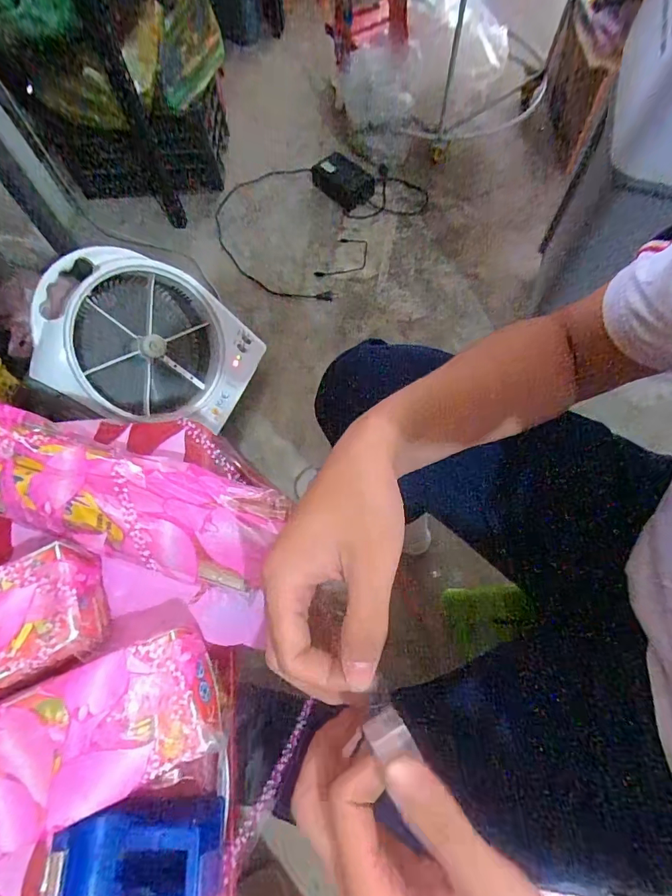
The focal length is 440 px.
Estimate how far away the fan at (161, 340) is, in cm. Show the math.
Endpoints: (35, 286), (244, 391)
True span ~ 45.8 cm
Apparent span = sqrt((244 - 35)**2 + (391 - 286)**2) = 234 px
Depth = focal length * true span / apparent span = 440 * 45.8 / 234 = 86.1 cm
